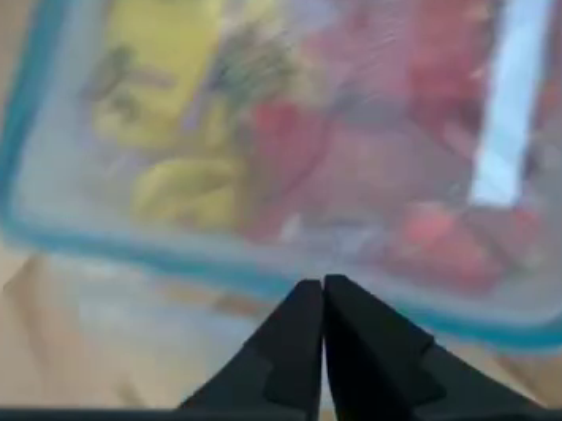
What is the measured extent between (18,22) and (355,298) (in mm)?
338

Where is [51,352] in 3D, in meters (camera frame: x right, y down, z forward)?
(-0.120, 0.074, 0.268)

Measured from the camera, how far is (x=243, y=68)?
0.266 meters

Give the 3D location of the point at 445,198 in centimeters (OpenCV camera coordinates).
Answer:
(7.0, -0.5, 21.7)

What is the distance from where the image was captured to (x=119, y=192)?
0.904 feet

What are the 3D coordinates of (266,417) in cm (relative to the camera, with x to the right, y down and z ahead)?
(-0.1, 1.4, 3.5)

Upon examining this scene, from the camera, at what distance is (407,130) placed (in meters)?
0.230

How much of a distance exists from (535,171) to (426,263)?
0.057 m

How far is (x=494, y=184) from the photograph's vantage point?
0.212 meters

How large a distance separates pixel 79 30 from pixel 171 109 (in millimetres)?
92

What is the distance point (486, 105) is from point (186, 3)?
172mm

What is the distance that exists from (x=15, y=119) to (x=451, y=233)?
0.264m

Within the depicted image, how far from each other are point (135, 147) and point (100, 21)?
0.090m

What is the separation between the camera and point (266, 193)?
24.6 cm

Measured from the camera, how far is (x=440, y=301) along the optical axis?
8.19 inches

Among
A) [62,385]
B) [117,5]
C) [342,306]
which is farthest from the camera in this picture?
[117,5]

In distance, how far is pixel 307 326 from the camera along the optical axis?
77 millimetres

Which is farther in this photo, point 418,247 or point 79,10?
point 79,10

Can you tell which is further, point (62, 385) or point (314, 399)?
point (62, 385)

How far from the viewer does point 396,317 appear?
0.082m

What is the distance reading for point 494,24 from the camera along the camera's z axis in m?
0.227

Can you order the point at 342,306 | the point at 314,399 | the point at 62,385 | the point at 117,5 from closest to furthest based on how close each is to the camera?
the point at 314,399 < the point at 342,306 < the point at 62,385 < the point at 117,5
